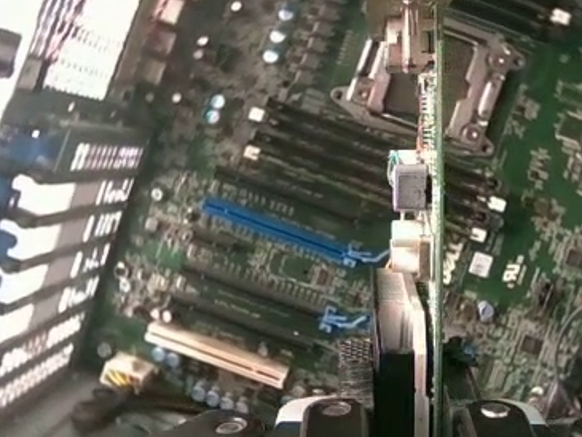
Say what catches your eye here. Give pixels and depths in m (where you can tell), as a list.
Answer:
- motherboard (568, 147): 0.357 m
- gpu (416, 195)

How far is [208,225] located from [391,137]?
0.401 ft

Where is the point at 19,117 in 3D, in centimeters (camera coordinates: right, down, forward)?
(-11.2, -4.3, 27.5)

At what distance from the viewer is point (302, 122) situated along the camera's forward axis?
14.72 inches

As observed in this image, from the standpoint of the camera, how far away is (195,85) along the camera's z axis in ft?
1.244

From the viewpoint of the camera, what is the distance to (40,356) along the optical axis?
0.352m

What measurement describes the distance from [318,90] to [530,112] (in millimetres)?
128

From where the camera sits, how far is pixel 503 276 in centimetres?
36.9

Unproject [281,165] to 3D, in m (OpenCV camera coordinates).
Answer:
(-0.005, -0.032, 0.376)

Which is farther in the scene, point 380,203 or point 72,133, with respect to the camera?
point 380,203

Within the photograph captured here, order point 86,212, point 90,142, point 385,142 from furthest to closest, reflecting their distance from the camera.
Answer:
point 385,142, point 86,212, point 90,142

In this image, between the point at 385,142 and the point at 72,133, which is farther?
the point at 385,142

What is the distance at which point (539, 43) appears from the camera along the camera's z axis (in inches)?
13.90

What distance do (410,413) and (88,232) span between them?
26.6cm

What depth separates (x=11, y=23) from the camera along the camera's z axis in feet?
0.783

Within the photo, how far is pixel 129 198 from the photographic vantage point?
0.393m

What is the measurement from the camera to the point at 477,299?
1.221 ft

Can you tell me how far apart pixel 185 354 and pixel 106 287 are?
64 millimetres
